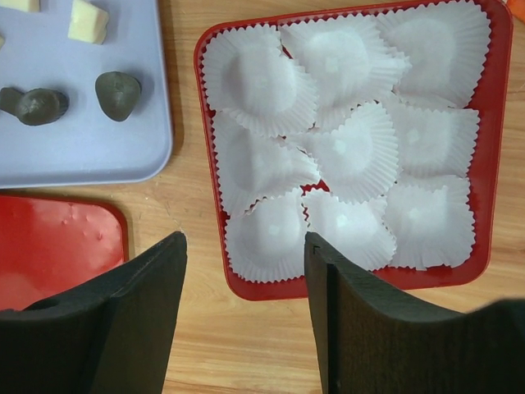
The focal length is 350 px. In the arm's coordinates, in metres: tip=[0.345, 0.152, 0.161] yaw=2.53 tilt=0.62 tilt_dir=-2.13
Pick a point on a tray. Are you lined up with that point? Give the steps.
Tray: at (439, 277)
Where the gripper would land if it went straight down: (257, 177)
Offset right in the picture ≈ 0.136 m
Offset up in the picture ≈ -0.067 m
Picture right, in the arm's axes = (cos(yaw), sin(yaw)) = (cos(2.53), sin(2.53)) = (-0.819, 0.574)
Picture up, in the arm's axes = (-sin(yaw), cos(yaw)) = (-0.574, -0.819)
Move = offset right × picture right + offset up × picture up = 0.136 × (-0.819, 0.574) + (-0.067) × (-0.574, -0.819) = (-0.073, 0.133) m
New position = tip + move = (0.345, 0.152) + (-0.073, 0.133) = (0.272, 0.285) m
Distance to move = √((-0.073)² + 0.133²) = 0.152 m
Lined up (within 0.02 m)? 0.152 ≥ 0.02, so no
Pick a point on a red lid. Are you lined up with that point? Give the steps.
Red lid: at (9, 249)
Where the gripper would land if it went straight down: (257, 177)
Offset right in the picture ≈ -0.220 m
Offset up in the picture ≈ -0.069 m
Picture right, in the arm's axes = (cos(yaw), sin(yaw)) = (cos(2.53), sin(2.53)) = (-0.819, 0.574)
Picture up, in the arm's axes = (-sin(yaw), cos(yaw)) = (-0.574, -0.819)
Move = offset right × picture right + offset up × picture up = -0.220 × (-0.819, 0.574) + (-0.069) × (-0.574, -0.819) = (0.220, -0.070) m
New position = tip + move = (0.345, 0.152) + (0.220, -0.070) = (0.565, 0.082) m
Distance to move = √(0.220² + (-0.070)²) = 0.231 m
Lined up (within 0.02 m)? 0.231 ≥ 0.02, so no
